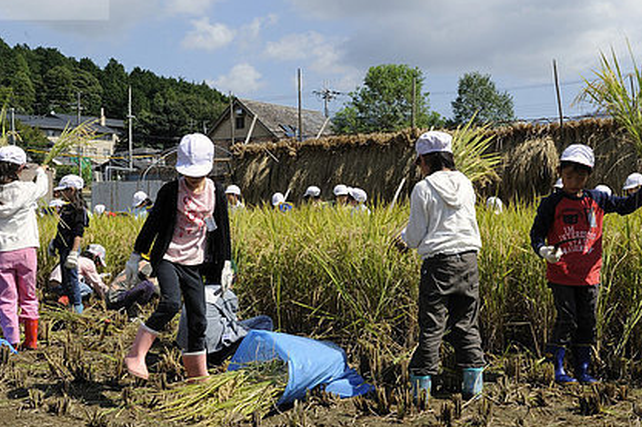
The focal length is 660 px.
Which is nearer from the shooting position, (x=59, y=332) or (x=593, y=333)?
(x=593, y=333)

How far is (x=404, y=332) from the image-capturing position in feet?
16.0

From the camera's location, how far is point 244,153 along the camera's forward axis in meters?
18.2

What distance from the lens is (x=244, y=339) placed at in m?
4.24

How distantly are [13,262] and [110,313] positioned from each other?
65.6 inches

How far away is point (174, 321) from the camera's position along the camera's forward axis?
6.25 metres

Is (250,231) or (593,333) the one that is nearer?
(593,333)

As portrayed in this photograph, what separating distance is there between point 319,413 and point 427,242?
1.17 meters

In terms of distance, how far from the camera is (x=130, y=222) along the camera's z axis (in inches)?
342

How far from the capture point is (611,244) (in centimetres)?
442

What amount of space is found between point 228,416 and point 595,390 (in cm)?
207

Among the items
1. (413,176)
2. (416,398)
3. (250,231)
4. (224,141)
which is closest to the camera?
(416,398)

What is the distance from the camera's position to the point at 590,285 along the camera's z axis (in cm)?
403

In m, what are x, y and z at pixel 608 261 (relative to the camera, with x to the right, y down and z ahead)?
(1.93, 0.32, 4.35)

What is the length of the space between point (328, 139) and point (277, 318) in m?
11.0

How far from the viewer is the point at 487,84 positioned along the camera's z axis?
7271 centimetres

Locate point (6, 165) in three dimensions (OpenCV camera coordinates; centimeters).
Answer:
(-248, -38, 526)

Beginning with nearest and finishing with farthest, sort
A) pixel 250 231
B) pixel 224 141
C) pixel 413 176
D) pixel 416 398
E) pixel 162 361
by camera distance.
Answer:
1. pixel 416 398
2. pixel 162 361
3. pixel 250 231
4. pixel 413 176
5. pixel 224 141

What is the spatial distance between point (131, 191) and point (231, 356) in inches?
1114

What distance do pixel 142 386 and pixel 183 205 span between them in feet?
4.07

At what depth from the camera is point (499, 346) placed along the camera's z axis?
4724 millimetres

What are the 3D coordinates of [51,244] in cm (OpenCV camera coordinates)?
(-292, 33, 719)

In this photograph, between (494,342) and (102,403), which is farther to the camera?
(494,342)
